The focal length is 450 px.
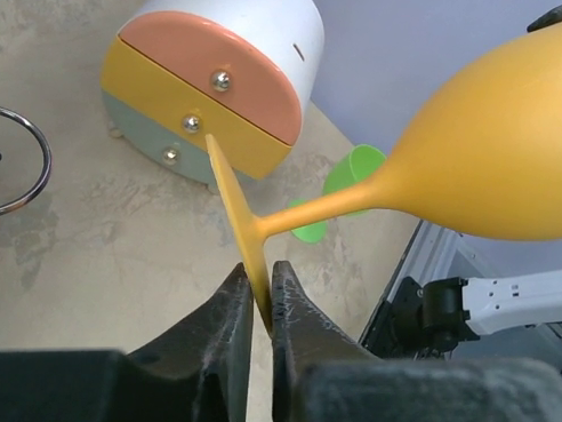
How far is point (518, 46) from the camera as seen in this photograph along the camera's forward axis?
0.154 metres

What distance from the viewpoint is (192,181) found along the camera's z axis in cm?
63.4

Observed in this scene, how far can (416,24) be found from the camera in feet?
2.311

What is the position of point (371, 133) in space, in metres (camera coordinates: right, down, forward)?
(0.179, -0.154, 0.870)

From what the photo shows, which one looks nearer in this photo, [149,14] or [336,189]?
[149,14]

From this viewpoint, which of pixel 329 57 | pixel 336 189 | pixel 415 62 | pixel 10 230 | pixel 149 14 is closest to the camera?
pixel 149 14

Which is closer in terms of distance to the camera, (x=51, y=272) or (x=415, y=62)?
(x=51, y=272)

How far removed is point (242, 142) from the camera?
0.520 m

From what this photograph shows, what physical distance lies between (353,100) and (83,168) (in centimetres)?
50.9

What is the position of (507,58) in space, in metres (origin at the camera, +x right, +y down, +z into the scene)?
(0.079, -0.053, 0.151)

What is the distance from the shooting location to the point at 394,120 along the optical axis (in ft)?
2.715

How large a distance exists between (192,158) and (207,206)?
89mm

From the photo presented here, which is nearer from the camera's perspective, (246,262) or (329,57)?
(246,262)

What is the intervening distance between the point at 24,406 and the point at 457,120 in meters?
0.152

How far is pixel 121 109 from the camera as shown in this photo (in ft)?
1.735

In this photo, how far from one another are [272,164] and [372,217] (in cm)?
32.2

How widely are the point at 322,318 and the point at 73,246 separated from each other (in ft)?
1.602

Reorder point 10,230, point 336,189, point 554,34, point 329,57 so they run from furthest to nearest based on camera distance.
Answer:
point 329,57, point 336,189, point 10,230, point 554,34

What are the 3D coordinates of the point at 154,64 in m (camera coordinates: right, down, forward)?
(-0.132, -0.153, 0.460)

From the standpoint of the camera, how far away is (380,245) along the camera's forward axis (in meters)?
0.783

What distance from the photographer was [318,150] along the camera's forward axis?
31.49 inches

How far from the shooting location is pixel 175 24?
422mm

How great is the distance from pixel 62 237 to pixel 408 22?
60.3cm
